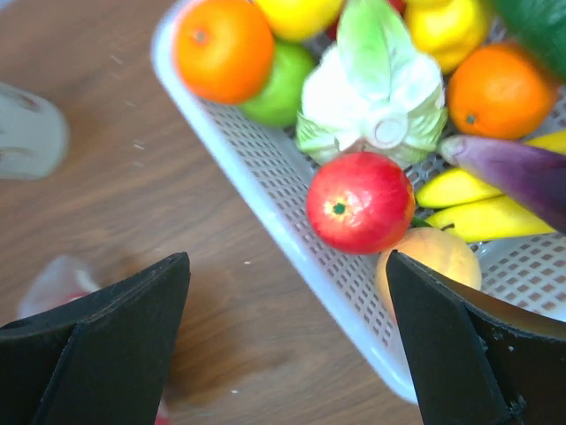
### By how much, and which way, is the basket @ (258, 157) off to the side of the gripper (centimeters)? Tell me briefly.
Probably 2.5 centimetres to the left.

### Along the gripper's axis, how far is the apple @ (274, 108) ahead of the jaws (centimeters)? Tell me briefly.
About 17.0 centimetres along the axis.

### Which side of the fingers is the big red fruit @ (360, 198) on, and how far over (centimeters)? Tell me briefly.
4.8 centimetres to the right.

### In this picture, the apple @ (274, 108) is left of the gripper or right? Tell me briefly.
left

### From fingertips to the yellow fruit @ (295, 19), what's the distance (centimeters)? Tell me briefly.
My estimate: 17.6 centimetres.

